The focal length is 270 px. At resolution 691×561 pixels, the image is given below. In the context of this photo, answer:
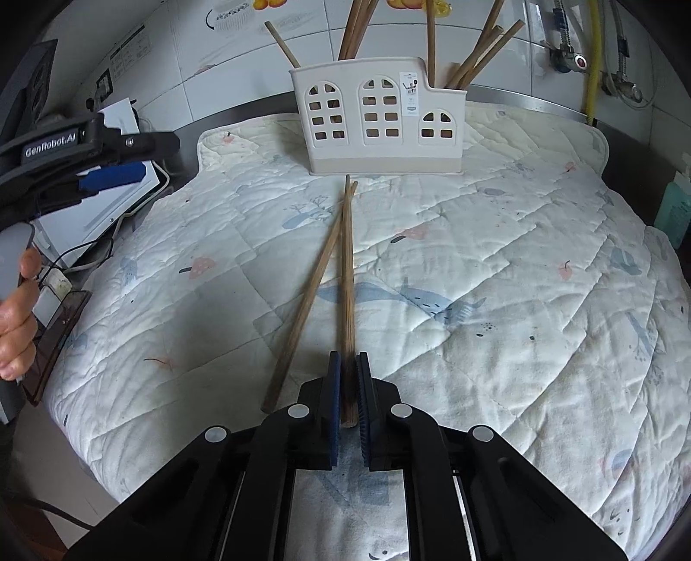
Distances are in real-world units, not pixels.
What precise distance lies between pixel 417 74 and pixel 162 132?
0.784 ft

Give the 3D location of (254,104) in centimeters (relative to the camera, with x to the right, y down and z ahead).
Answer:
(-16.2, -34.0, 36.9)

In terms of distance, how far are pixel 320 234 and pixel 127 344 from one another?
0.18 metres

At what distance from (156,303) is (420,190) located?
0.27 metres

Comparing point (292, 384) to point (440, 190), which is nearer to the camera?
point (292, 384)

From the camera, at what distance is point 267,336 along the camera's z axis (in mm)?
151

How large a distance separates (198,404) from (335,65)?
31.7 centimetres

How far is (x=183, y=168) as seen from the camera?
502 millimetres

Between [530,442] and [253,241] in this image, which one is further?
[253,241]

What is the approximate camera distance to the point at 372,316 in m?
0.15

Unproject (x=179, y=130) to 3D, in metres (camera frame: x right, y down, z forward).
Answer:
(-0.375, -0.369, 0.431)

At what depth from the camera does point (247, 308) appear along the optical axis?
0.17 metres

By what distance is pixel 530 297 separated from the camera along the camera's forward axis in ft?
0.46

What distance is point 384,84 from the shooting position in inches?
8.25

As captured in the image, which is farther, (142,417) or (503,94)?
(503,94)

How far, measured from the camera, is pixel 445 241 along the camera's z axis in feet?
0.61

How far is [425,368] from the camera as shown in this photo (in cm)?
12.3
